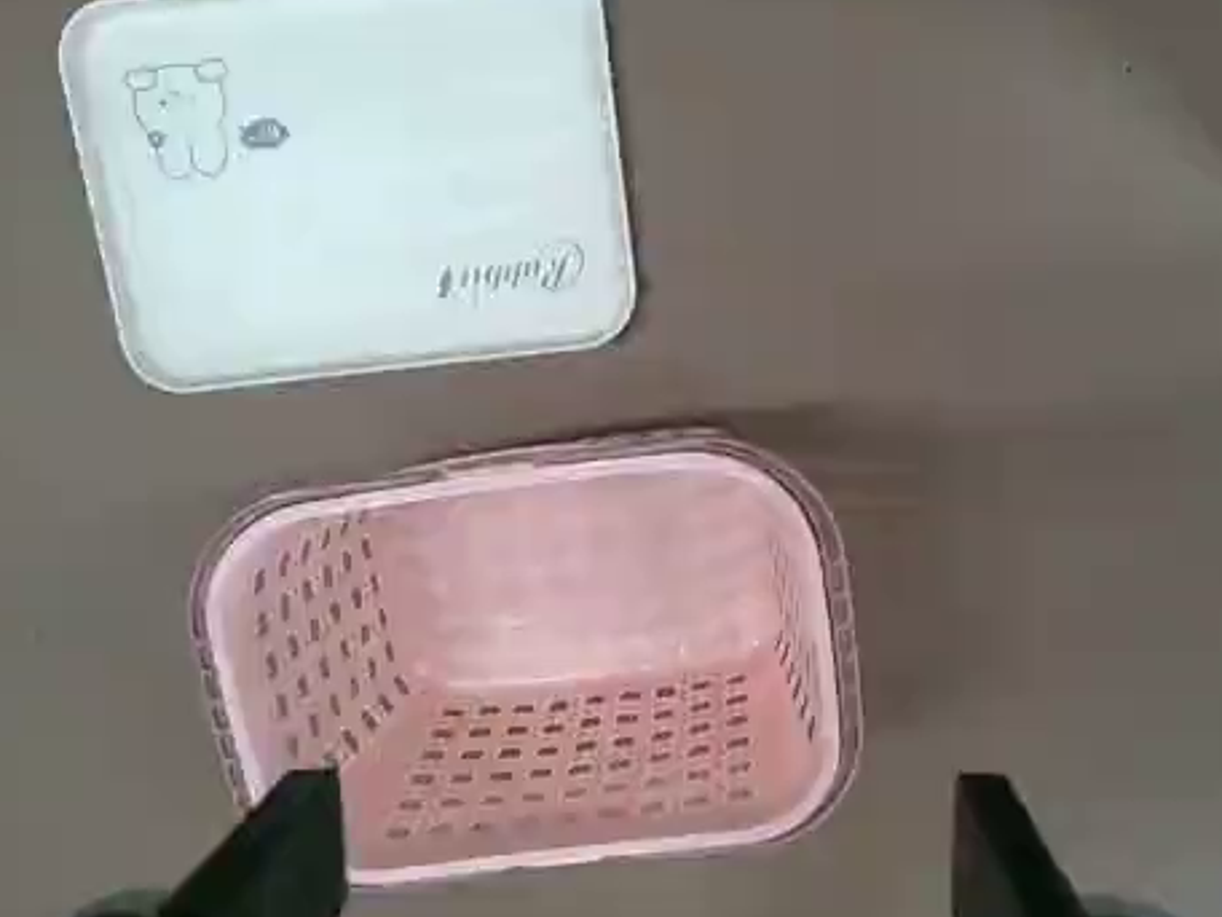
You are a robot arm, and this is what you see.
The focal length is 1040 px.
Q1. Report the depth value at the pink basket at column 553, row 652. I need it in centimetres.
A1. Around 64.9 cm.

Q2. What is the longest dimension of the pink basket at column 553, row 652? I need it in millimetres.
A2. Approximately 298 mm.

